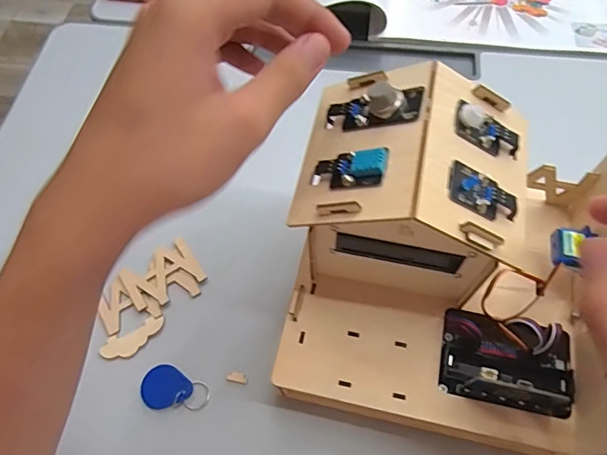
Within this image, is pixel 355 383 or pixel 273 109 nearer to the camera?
pixel 273 109

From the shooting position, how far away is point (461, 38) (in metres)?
0.492

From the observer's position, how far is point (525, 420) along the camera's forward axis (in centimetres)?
28.2

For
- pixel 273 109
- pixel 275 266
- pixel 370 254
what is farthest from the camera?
pixel 275 266

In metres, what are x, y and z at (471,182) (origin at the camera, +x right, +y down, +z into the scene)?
(0.086, -0.023, 0.240)

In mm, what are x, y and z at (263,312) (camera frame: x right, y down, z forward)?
(-31, 66, 368)

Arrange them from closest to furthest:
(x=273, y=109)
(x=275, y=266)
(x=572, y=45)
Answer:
(x=273, y=109)
(x=275, y=266)
(x=572, y=45)

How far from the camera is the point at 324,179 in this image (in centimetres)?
26.0

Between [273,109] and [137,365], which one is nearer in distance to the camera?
[273,109]

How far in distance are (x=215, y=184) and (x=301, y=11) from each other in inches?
3.62

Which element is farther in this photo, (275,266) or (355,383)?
(275,266)

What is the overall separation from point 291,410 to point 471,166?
0.696 ft

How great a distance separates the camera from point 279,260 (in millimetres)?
377

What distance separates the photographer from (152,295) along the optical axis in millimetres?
376

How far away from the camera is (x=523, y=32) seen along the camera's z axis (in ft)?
1.608

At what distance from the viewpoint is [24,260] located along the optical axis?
7.83 inches

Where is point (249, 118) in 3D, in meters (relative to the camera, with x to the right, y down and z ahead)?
(-0.023, -0.048, 0.206)

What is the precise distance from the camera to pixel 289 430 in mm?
335

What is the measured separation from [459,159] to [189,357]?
0.800 ft

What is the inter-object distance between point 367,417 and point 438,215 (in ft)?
0.604

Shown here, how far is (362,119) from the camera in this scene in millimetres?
262

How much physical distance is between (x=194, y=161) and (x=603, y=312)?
170 millimetres

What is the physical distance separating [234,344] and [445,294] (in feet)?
0.532
